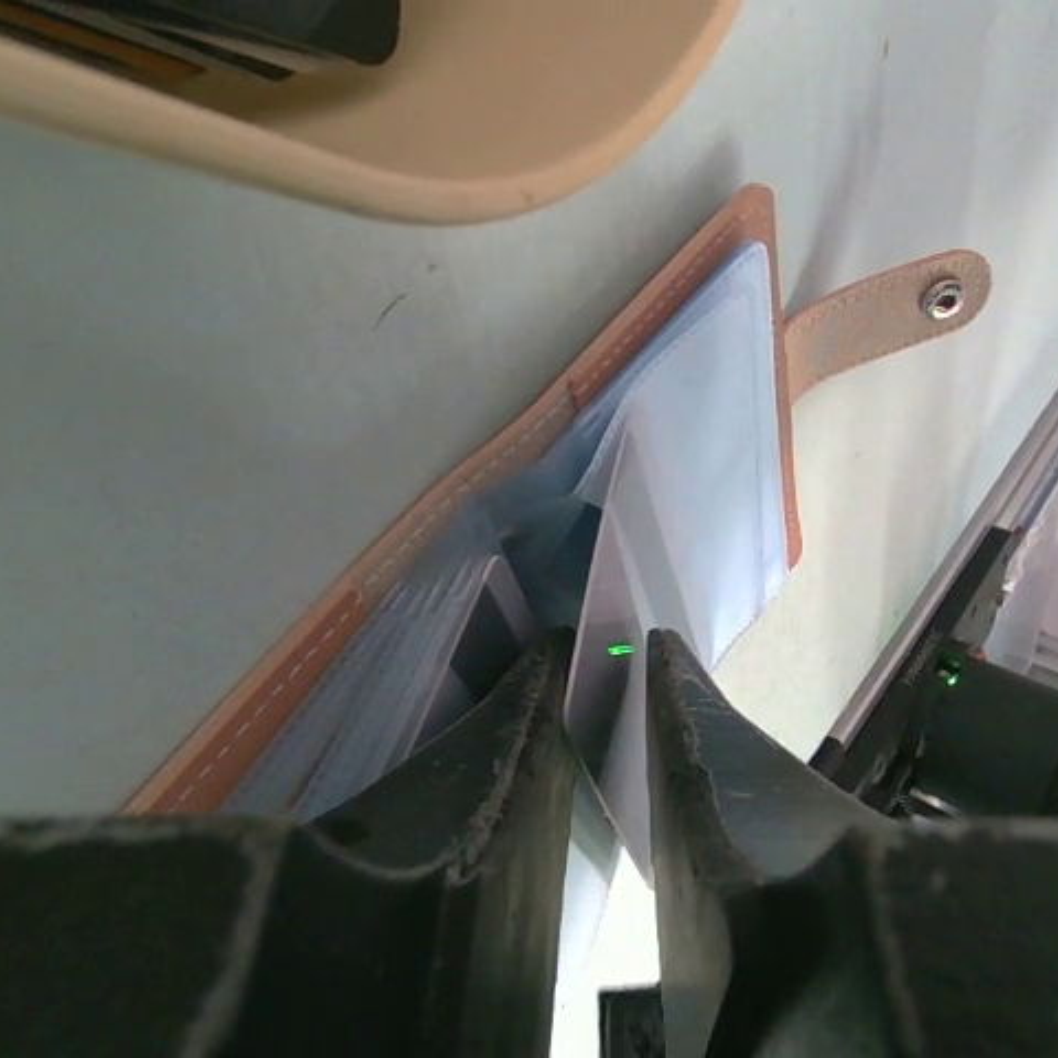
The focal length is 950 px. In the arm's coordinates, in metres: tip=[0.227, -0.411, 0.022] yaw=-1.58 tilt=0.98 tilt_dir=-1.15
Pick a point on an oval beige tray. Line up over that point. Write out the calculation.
Oval beige tray: pixel (527, 87)
Spot straight below the gripper: (527, 611)
Error right in the image ≈ -0.035 m
Error up in the image ≈ 0.084 m
Image right, in the arm's axes = (cos(yaw), sin(yaw)) = (cos(-1.58), sin(-1.58)) = (-0.009, -1.000)
Image up, in the arm's axes = (-sin(yaw), cos(yaw)) = (1.000, -0.009)
Move = error right × image right + error up × image up = -0.035 × (-0.009, -1.000) + 0.084 × (1.000, -0.009) = (0.084, 0.034) m
New position = tip + move = (0.227, -0.411) + (0.084, 0.034) = (0.311, -0.377) m
Distance to move = √(0.084² + 0.034²) = 0.091 m
Already lined up (within 0.02 m)? 0.091 ≥ 0.02, so no
